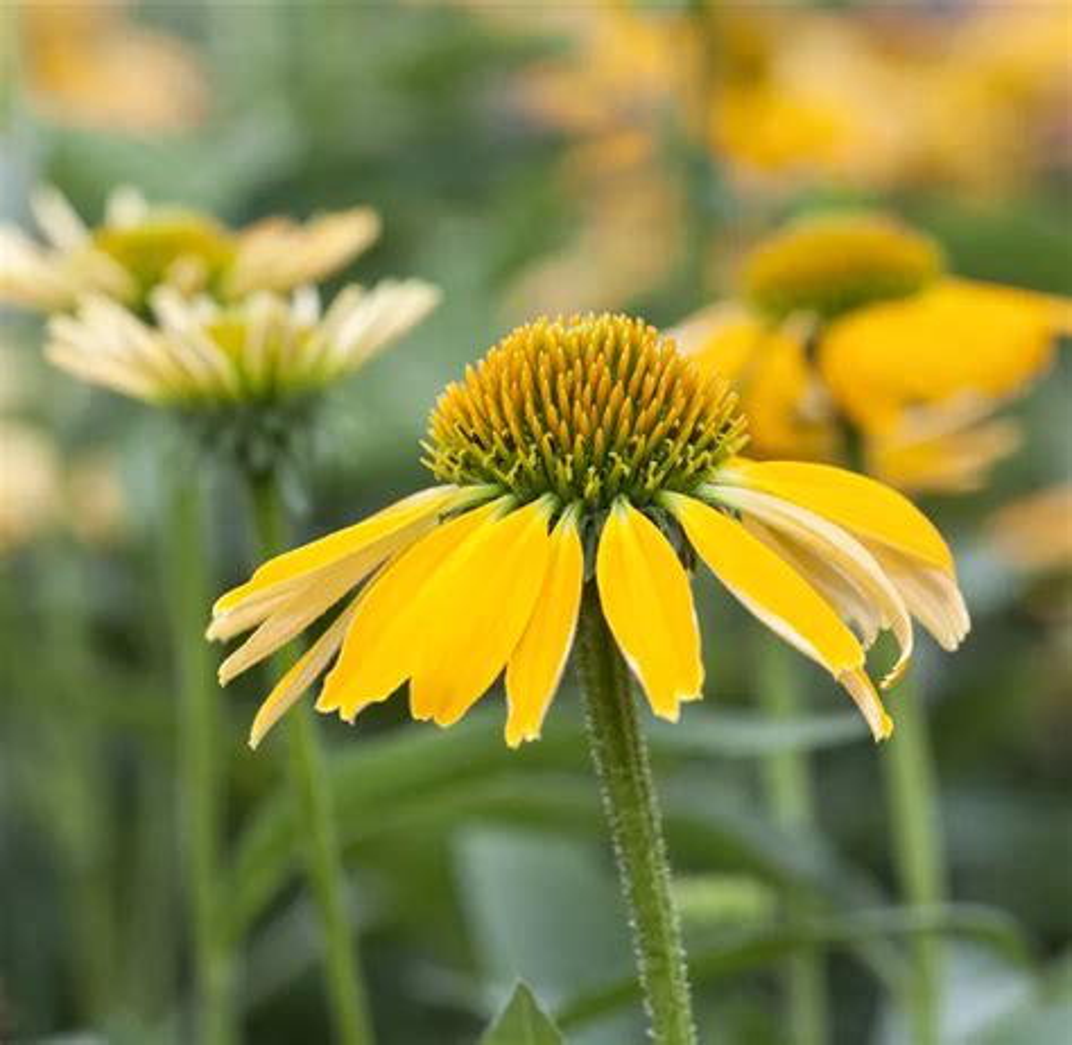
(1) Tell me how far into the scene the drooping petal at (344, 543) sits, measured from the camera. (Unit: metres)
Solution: 0.367 m
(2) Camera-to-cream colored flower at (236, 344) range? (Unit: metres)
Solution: 0.463 m
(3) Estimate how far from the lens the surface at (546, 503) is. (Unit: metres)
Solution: 0.376 m
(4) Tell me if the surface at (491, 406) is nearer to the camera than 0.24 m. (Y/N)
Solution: N
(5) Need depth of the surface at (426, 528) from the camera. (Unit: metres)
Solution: 0.376 m
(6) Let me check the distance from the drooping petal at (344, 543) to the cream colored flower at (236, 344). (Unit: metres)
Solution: 0.103 m
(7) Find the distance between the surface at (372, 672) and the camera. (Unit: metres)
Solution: 0.352 m
